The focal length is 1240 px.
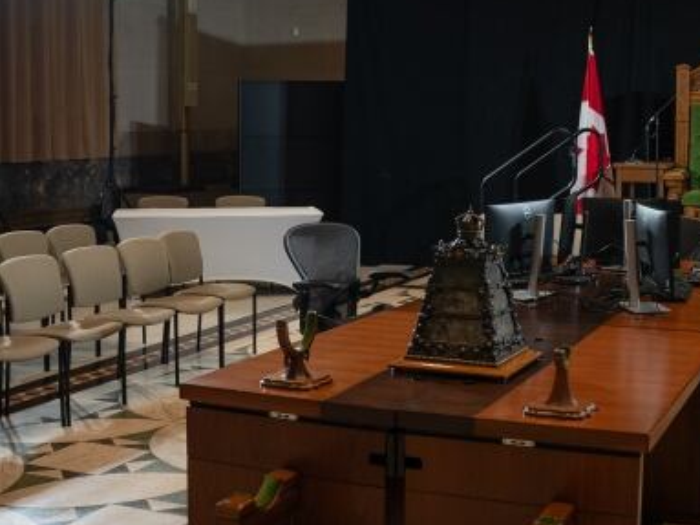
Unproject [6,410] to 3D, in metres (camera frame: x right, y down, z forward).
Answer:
(-1.77, 0.77, 6.68)

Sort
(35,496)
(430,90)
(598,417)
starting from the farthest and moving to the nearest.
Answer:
(430,90) > (35,496) > (598,417)

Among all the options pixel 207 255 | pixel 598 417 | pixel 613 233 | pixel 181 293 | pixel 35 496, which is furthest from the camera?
pixel 207 255

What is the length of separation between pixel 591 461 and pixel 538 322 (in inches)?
68.4

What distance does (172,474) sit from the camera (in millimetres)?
5538

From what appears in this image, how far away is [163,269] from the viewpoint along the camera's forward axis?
25.8 ft

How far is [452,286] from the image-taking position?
4010mm

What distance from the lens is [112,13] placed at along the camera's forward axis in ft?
42.2

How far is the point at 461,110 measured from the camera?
1305 cm

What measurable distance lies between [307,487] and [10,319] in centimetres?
334

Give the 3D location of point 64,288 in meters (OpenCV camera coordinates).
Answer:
(-1.72, 0.15, 7.75)

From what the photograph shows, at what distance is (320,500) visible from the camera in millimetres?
3654

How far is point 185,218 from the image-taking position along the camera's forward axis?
1013 cm

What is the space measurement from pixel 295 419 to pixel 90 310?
6.19 m

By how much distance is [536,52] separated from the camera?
41.4 ft

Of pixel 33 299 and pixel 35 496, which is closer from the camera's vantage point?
pixel 35 496

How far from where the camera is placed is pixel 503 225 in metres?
5.70

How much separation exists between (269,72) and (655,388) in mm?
12790

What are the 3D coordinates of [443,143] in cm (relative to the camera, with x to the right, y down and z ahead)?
(99, -126, 1311)

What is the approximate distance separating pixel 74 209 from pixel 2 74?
1647 millimetres

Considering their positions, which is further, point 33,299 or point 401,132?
point 401,132

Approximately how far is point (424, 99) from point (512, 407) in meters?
9.91

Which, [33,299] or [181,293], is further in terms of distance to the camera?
[181,293]
